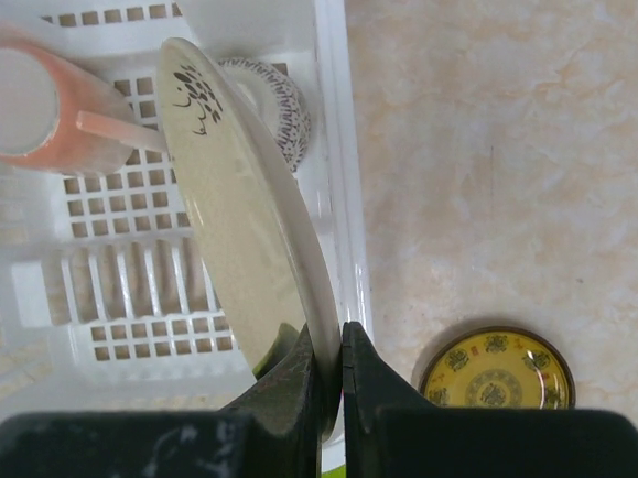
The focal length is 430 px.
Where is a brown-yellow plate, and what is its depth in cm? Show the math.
Position in the image: (496, 366)
Opposite edges: (428, 367), (568, 367)
Span in the image = 568 - 428 = 140 px
Real span ~ 13.2 cm
Depth = focal length * real span / span in the image = 430 * 13.2 / 140 = 40.5 cm
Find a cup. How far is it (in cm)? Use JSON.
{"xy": [63, 121], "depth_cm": 29.7}
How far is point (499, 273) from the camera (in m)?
0.409
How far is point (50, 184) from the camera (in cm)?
40.1
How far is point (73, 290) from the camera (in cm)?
41.5
